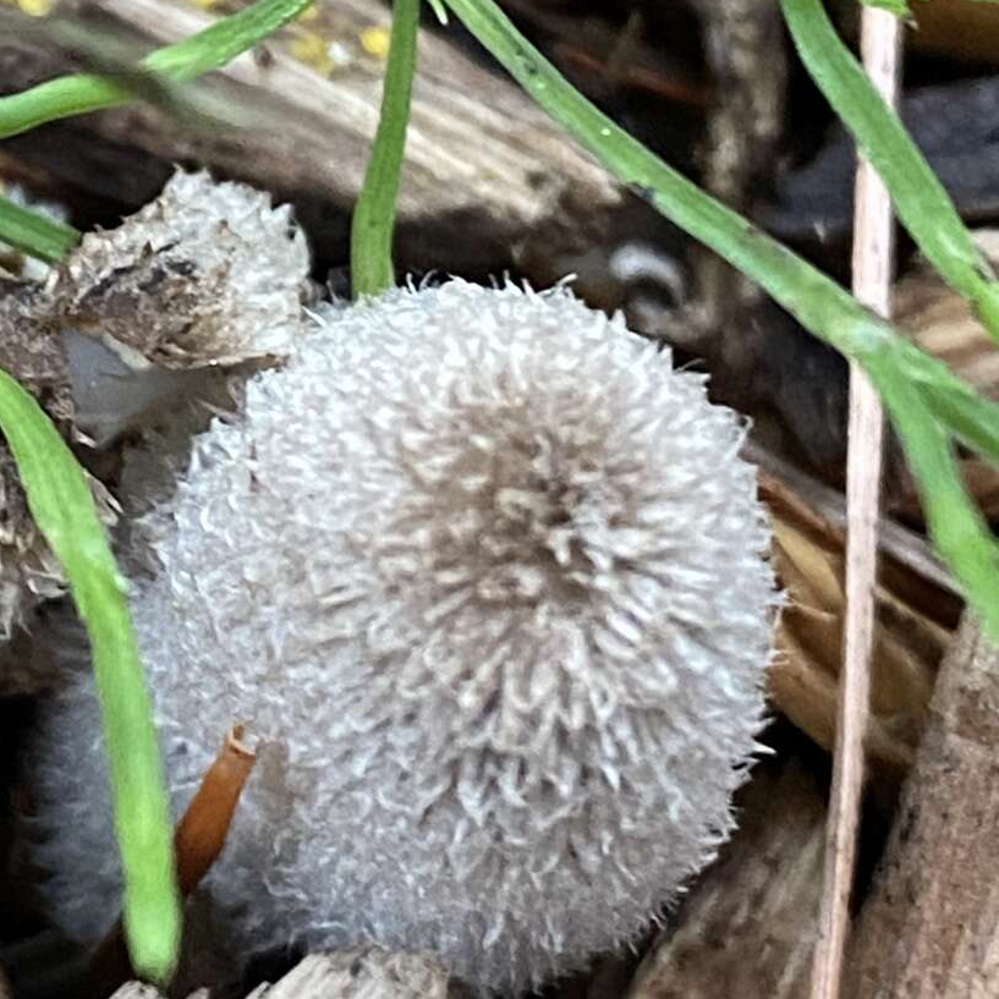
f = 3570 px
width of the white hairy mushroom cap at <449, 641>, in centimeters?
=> Approximately 1.8 centimeters
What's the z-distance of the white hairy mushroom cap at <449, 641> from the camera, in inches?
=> Approximately 3.8 inches
